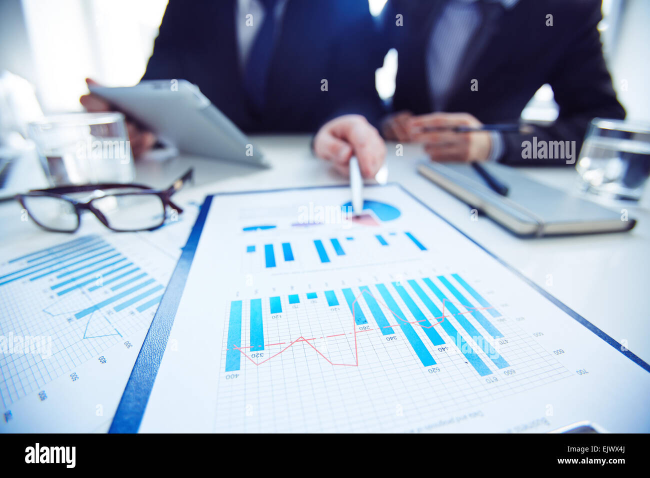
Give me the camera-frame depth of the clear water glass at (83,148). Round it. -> 38 centimetres
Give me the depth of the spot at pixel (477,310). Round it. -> 23 centimetres
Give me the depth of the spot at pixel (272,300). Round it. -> 23 centimetres
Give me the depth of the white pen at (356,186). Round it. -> 36 centimetres
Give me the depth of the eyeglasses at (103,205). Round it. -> 35 centimetres
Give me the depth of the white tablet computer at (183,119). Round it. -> 40 centimetres
